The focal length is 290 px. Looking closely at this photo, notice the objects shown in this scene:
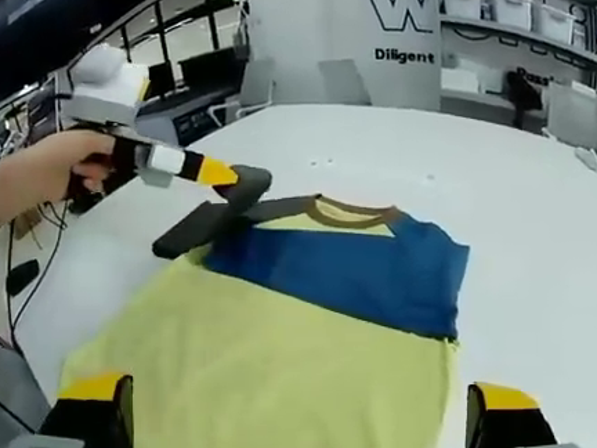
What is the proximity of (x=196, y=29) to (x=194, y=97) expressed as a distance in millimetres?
1853

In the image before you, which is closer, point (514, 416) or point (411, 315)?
point (514, 416)

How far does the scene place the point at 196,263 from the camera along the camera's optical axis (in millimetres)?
355

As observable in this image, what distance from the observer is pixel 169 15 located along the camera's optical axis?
3147 mm

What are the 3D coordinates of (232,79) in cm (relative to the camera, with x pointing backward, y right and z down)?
(-267.5, -65.8, -149.3)

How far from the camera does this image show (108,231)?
475 millimetres

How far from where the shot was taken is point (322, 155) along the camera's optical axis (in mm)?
620

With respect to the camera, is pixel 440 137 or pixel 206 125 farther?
pixel 206 125

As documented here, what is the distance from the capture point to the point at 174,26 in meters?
3.230

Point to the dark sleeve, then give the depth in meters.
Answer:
(202, 226), 0.424 meters

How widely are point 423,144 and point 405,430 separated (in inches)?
24.58

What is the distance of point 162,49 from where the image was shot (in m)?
3.479

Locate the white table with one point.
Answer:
(582, 264)

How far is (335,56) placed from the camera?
2.374 m

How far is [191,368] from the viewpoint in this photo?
9.10 inches

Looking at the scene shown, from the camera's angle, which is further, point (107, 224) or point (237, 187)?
point (107, 224)

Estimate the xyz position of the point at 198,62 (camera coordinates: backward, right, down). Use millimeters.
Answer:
(-3095, -1227, -2043)

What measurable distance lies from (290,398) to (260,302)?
113mm

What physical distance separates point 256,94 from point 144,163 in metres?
2.123
